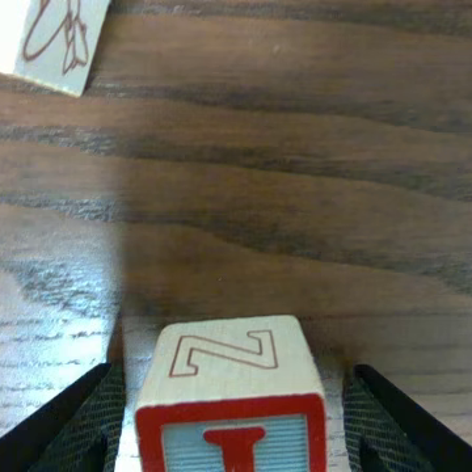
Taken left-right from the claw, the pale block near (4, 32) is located 28 mm left.
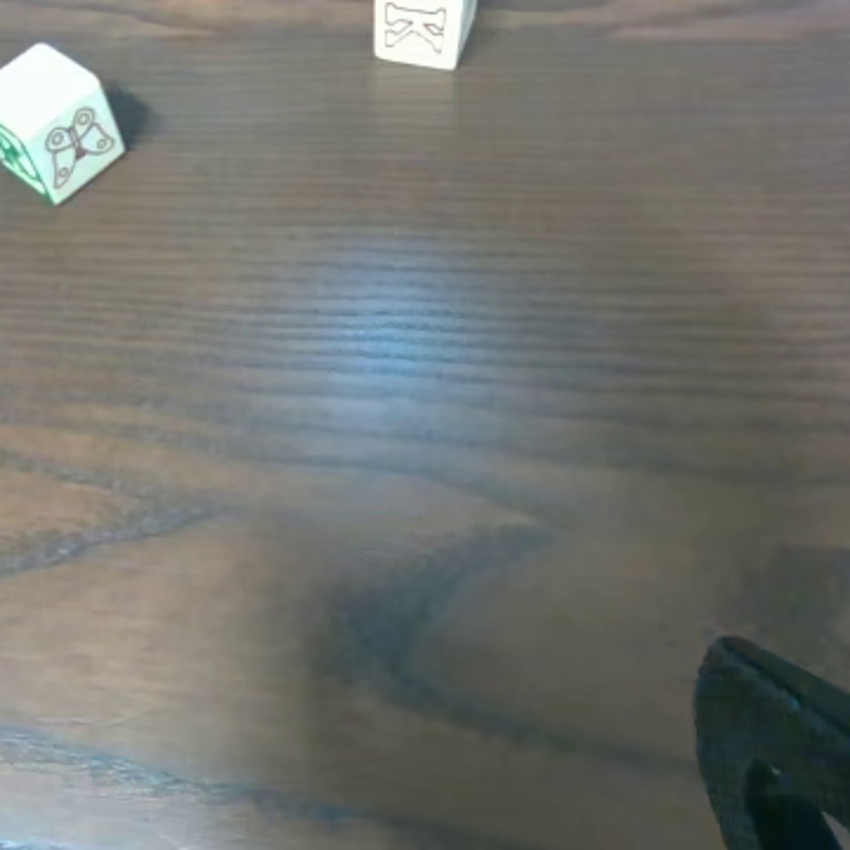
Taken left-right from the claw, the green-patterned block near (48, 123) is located 77 mm left.
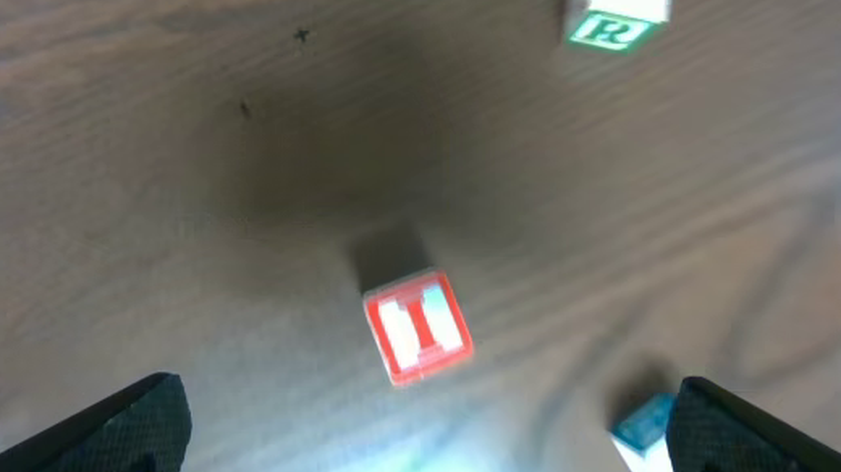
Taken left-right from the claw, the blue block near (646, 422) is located 85 mm right.
